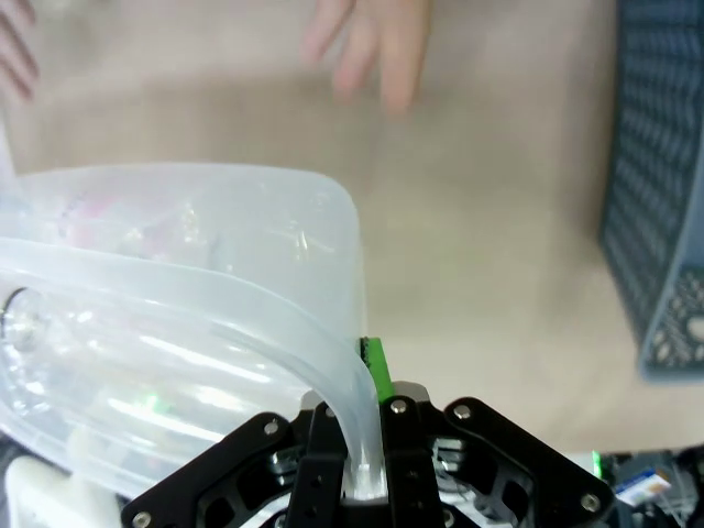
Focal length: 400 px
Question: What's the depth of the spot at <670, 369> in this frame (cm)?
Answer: It's roughly 17.8 centimetres from the lens.

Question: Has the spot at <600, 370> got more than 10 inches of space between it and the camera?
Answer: Yep

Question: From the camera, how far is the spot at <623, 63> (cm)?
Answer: About 19.6 centimetres.

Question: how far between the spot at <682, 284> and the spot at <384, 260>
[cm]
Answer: 25.1 centimetres

